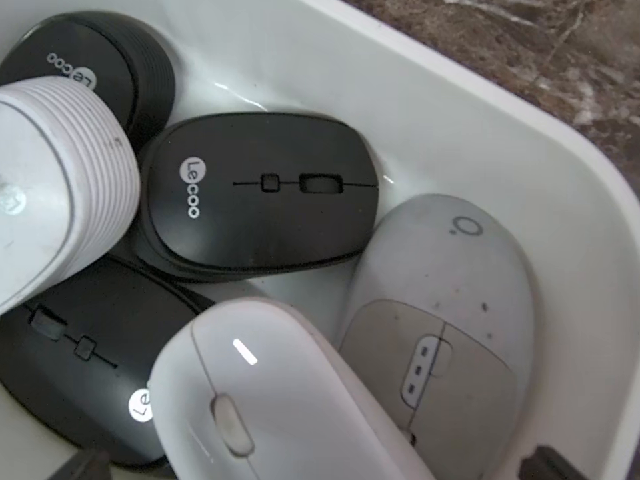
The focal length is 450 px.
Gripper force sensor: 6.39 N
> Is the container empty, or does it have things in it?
It has several things in it.
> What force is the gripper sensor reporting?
6.39 N
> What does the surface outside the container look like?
Brown marble-like stone with pale veins
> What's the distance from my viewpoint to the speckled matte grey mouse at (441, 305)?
approximately 0.147 m
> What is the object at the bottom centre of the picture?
It is a white computer mouse.
